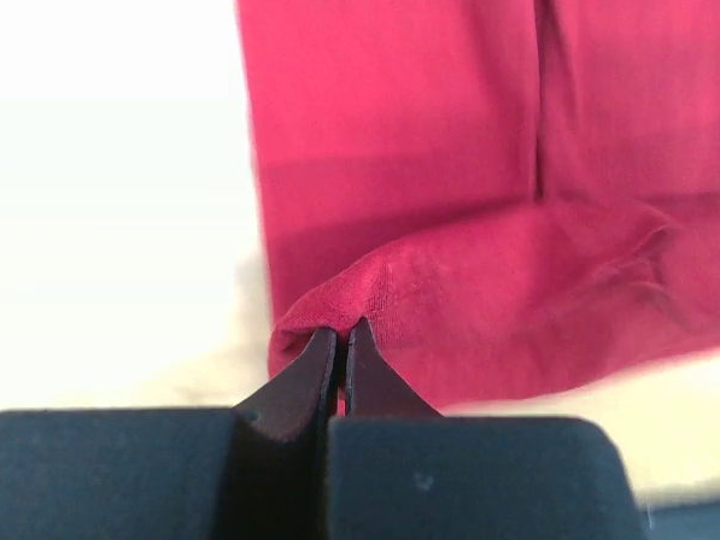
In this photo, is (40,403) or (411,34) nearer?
(411,34)

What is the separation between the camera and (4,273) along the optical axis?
208mm

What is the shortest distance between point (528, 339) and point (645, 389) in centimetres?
10.4

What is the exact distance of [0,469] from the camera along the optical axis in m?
0.031

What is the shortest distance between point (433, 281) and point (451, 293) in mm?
11

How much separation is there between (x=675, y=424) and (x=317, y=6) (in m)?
0.308

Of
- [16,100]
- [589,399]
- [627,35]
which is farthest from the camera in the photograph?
[589,399]

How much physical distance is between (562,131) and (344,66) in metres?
0.105

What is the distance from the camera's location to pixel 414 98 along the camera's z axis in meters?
0.208

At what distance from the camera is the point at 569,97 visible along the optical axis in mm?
213

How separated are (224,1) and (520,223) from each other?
0.520 ft

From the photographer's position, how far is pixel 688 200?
233mm

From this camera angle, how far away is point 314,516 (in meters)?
0.062

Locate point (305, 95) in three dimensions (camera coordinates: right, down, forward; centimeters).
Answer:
(-2.3, -7.5, 20.2)

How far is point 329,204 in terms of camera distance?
217 mm

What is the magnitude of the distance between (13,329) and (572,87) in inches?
10.97

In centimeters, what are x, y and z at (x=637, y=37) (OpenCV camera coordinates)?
(12.6, -10.5, 21.0)

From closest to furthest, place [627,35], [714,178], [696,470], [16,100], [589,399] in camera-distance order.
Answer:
[16,100], [627,35], [714,178], [589,399], [696,470]

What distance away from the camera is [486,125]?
214mm

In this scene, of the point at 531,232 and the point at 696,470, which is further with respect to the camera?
the point at 696,470

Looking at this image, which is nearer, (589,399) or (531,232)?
(531,232)

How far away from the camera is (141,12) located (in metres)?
0.185

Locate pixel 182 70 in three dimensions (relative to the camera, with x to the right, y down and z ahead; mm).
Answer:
(-73, -82, 193)
